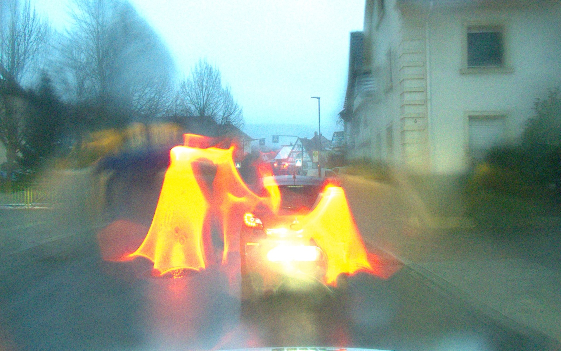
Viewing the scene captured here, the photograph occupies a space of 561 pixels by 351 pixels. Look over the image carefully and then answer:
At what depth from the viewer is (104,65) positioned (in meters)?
25.7

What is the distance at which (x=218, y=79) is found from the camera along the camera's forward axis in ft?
150

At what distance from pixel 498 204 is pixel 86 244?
37.7 ft

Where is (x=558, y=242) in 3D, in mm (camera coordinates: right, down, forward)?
(5455, 1319, 9406)

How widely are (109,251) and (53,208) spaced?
1092 centimetres

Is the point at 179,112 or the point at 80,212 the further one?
the point at 179,112

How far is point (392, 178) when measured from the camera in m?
17.0

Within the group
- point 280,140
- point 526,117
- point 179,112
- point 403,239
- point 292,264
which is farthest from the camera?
point 280,140

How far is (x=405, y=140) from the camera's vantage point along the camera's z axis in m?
14.7

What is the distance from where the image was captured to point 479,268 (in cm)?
728

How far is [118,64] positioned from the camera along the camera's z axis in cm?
2549

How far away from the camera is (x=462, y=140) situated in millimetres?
14438

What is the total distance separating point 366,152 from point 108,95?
13.7m

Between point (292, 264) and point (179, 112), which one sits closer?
point (292, 264)

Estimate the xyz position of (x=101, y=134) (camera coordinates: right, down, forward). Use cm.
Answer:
(-991, -195, 2546)

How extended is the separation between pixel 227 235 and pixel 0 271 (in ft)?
13.4

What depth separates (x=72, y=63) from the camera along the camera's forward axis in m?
23.0

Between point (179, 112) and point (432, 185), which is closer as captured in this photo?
point (432, 185)

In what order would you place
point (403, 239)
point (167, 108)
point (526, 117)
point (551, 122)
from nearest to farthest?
1. point (403, 239)
2. point (551, 122)
3. point (526, 117)
4. point (167, 108)

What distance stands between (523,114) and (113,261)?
486 inches

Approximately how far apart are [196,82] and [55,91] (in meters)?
14.1

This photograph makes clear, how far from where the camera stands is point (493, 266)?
7434 mm

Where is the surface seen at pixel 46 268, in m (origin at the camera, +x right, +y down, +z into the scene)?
(-3.89, 1.48, 7.68)
